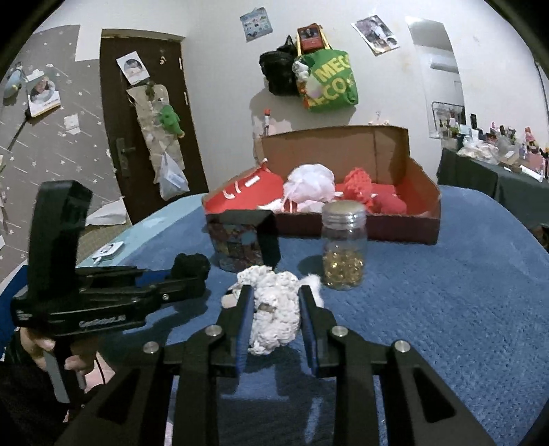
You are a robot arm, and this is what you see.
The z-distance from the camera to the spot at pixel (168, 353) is 6 centimetres.
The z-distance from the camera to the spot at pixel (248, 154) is 154 centimetres.
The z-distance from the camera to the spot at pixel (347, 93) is 97 centimetres.
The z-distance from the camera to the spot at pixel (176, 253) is 31 centimetres.
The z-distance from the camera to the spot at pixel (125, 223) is 103 centimetres.
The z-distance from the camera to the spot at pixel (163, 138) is 128 centimetres.
